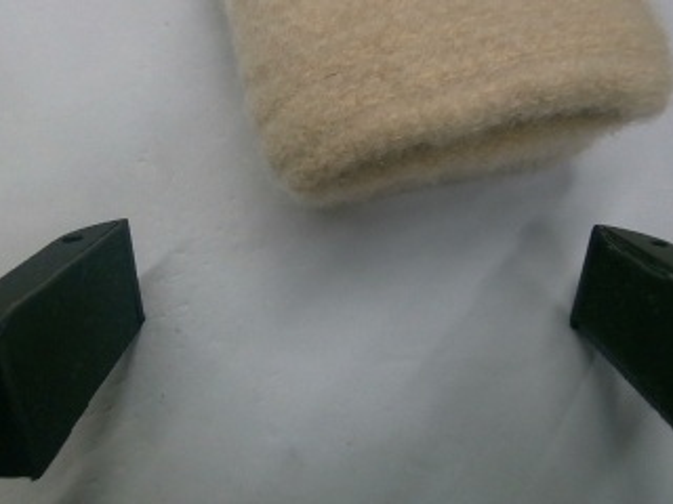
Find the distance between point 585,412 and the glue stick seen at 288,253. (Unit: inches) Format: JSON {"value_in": null}
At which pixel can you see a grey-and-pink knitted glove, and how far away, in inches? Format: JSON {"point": null, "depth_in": null}
How far does the camera sit from the beige glove seen at 451,89? (Unit: inches) Format: JSON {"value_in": 3.0}
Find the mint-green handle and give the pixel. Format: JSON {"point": null}
I want to know how far point 579,439 is from the camera. (Unit: inches) Format: JSON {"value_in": 3.5}
